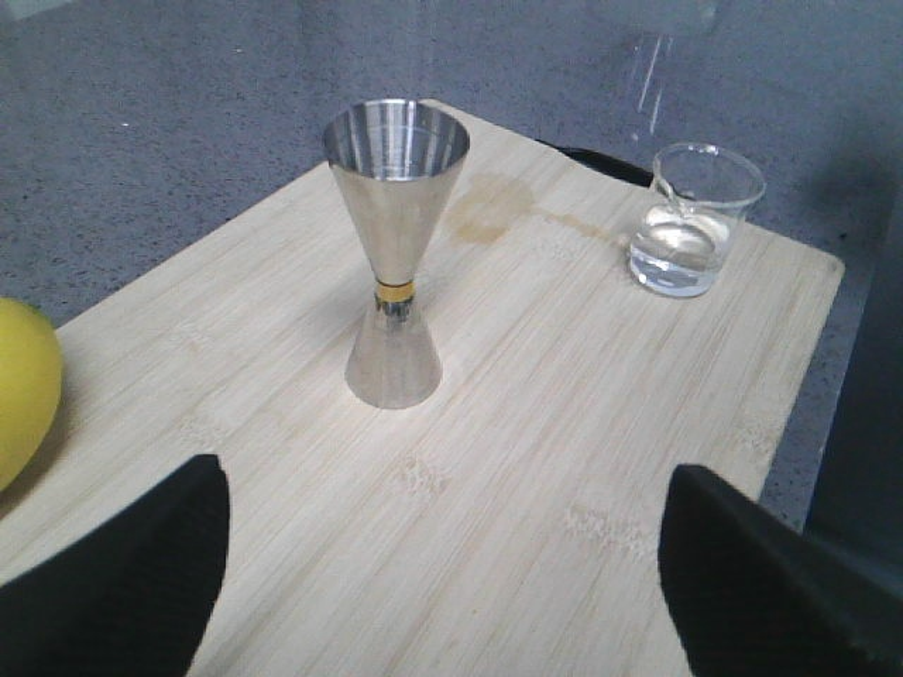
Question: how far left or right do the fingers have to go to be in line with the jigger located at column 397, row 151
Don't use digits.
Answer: left: sixteen millimetres

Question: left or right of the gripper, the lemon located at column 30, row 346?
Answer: left

